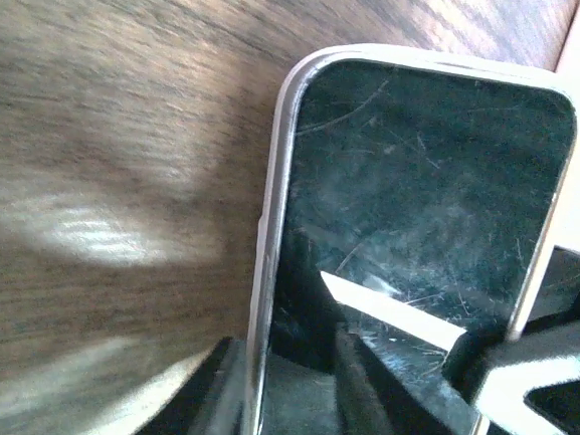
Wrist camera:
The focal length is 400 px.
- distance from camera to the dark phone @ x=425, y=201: 9 centimetres
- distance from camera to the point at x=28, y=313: 7 centimetres
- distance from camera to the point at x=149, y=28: 7 centimetres
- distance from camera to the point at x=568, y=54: 27 centimetres
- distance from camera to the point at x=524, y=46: 21 centimetres
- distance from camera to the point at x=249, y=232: 10 centimetres
